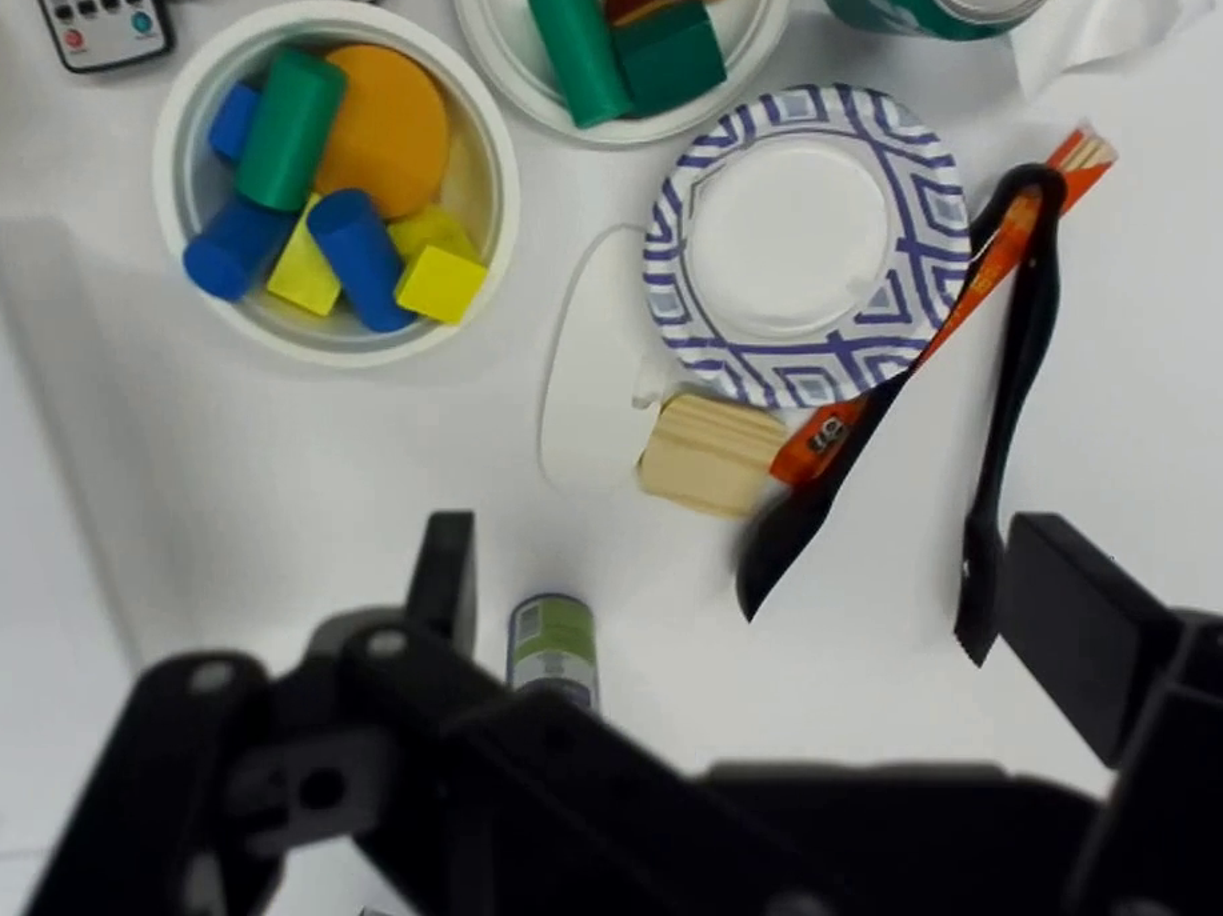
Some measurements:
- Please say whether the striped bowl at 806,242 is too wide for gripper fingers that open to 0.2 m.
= No
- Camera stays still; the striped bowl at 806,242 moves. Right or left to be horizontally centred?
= left
